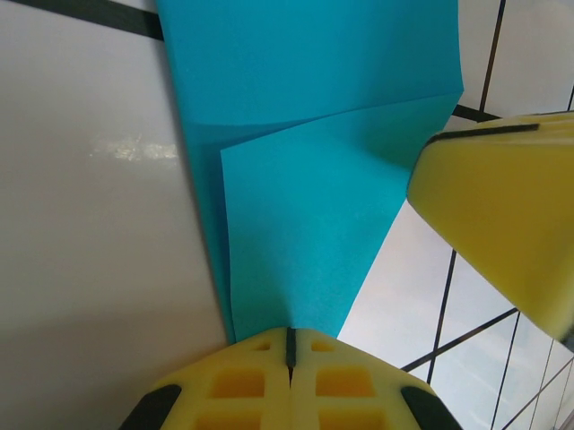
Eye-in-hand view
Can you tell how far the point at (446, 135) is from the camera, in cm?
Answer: It's roughly 7.9 centimeters from the lens.
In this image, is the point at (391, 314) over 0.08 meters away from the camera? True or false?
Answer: true
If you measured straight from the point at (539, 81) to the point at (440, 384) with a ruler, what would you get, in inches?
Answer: roughly 5.8 inches
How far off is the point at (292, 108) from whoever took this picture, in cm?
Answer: Maybe 8.0 centimeters.
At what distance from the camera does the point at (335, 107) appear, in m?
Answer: Around 0.088 meters.
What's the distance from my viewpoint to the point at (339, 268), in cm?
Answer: I'd say 10.0 centimeters.
